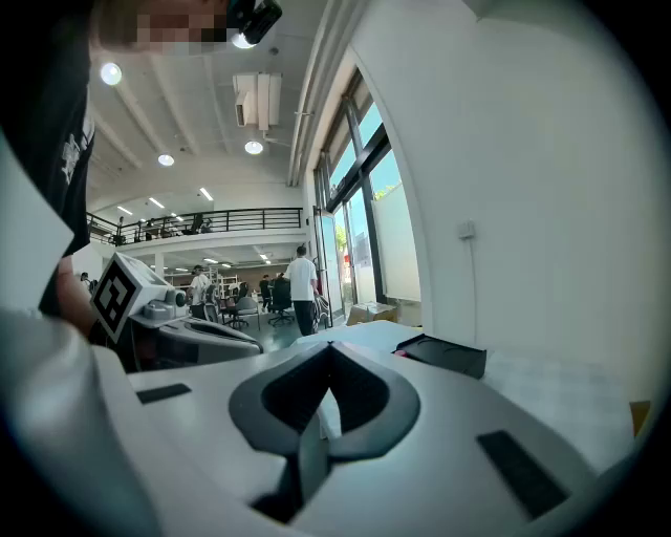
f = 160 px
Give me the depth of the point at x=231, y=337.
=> 15.1 cm.
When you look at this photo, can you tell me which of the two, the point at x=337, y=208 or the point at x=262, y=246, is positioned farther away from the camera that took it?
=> The point at x=262, y=246 is farther.
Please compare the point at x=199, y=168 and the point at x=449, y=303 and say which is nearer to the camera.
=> The point at x=449, y=303 is nearer the lens.
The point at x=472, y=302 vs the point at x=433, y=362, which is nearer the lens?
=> The point at x=433, y=362 sits closer.
